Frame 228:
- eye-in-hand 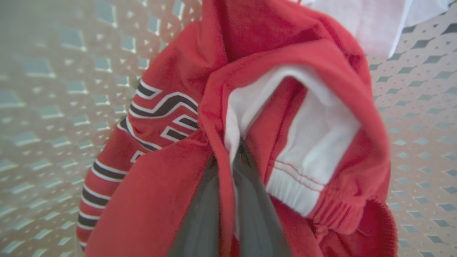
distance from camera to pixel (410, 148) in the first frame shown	5.3 in
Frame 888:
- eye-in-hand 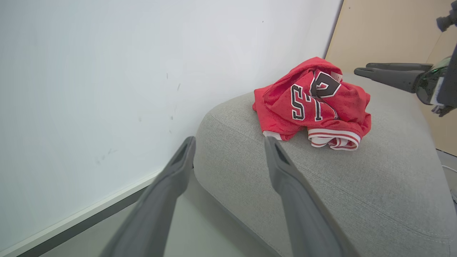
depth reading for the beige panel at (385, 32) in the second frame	37.1 in
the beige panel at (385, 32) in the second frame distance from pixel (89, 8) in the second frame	54.3 in
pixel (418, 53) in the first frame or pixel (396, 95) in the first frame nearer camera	pixel (418, 53) in the first frame
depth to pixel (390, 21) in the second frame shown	35.9 in
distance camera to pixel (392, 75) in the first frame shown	4.6 in
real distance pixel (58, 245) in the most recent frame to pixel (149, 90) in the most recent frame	18.2 in
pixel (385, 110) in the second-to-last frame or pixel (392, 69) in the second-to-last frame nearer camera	pixel (392, 69) in the second-to-last frame
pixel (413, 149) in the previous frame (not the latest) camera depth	5.2 in
